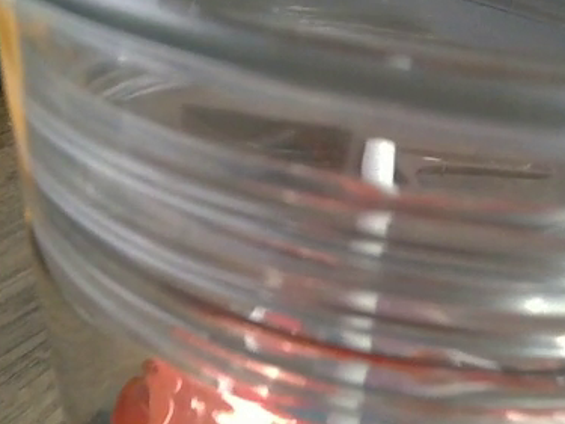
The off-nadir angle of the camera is 57°.
